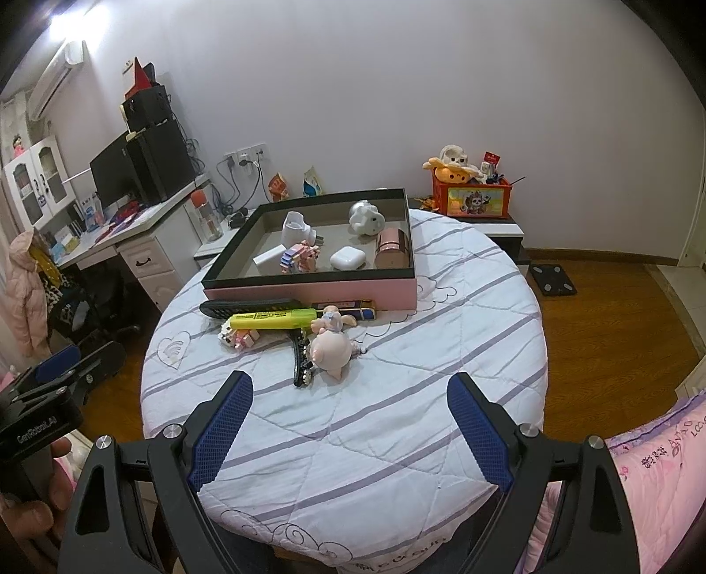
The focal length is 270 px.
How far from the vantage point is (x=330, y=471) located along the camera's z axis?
0.644ft

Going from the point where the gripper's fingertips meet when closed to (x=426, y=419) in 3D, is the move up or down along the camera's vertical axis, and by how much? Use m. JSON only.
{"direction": "down", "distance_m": 0.066}

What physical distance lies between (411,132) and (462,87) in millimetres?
339

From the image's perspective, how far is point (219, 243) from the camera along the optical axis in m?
1.16

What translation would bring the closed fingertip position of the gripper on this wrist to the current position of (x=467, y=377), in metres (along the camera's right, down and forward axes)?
(0.048, -0.006, -0.027)

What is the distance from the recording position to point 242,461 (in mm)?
210

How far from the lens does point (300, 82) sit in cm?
89.8

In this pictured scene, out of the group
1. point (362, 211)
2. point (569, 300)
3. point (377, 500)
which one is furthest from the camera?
point (569, 300)

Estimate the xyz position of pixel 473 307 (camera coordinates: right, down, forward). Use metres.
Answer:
(0.148, 0.006, 0.299)

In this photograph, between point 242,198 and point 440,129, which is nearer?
point 440,129

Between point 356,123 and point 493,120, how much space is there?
0.64 metres

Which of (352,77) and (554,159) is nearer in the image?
(352,77)

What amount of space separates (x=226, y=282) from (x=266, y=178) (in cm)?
113.3

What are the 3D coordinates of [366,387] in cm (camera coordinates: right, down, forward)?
(1.8, 8.1, 25.4)

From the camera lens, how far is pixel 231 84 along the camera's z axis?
883 millimetres

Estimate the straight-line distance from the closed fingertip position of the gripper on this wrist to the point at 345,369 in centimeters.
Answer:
14.7

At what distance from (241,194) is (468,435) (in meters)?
1.50

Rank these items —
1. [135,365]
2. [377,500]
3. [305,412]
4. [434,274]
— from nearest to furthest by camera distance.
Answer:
1. [377,500]
2. [305,412]
3. [434,274]
4. [135,365]

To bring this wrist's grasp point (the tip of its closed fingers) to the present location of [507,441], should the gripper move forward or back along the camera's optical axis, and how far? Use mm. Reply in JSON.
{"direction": "back", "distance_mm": 66}

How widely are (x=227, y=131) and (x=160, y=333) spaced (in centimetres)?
118.8

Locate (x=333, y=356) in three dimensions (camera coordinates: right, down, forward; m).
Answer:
(-0.013, 0.051, 0.254)

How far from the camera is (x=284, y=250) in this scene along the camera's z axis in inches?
14.97

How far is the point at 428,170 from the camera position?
1.15 metres

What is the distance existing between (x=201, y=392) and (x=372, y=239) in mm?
338

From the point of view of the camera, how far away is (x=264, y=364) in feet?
0.96

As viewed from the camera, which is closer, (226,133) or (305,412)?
(305,412)

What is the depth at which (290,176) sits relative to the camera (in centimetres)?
123.8
